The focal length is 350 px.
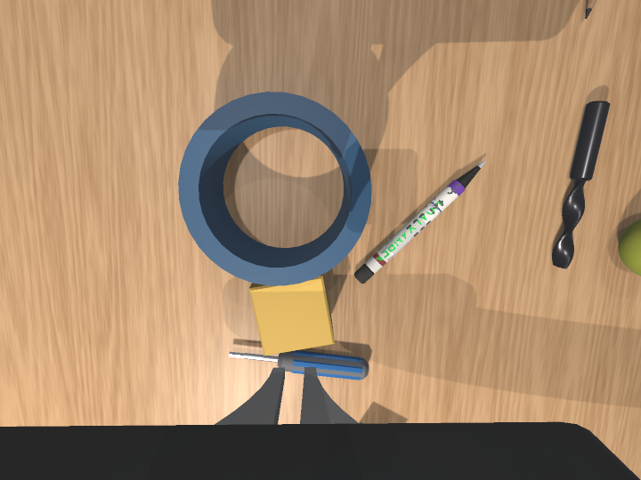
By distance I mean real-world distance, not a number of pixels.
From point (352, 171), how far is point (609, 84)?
17.5 centimetres

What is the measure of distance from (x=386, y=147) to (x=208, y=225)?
11.7 centimetres

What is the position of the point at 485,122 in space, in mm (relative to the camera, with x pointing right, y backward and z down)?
(102, -215, -73)

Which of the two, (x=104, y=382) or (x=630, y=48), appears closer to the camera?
(x=630, y=48)

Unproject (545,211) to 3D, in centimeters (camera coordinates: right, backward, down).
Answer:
(14.6, -22.7, -1.9)

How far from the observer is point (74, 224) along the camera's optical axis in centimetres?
22.2

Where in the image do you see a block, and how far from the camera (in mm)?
(293, 316), 194 mm

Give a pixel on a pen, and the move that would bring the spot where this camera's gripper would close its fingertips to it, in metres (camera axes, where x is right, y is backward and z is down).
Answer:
(416, 225), offset (0.069, -0.086, -0.059)

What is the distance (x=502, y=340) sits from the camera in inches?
9.60

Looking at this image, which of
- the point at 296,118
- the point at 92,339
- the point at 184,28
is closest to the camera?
the point at 296,118

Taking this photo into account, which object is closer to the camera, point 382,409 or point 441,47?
point 441,47

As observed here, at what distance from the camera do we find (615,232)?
230 millimetres

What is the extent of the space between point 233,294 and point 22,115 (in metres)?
0.166

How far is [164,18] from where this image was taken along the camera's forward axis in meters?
0.201

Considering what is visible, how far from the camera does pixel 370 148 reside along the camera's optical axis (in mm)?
217

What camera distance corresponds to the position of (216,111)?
0.166 m

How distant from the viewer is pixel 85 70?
205 millimetres

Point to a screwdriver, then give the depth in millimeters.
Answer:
[315, 359], 231 millimeters

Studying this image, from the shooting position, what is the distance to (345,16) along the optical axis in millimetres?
203

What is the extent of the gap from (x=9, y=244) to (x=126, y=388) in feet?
0.398
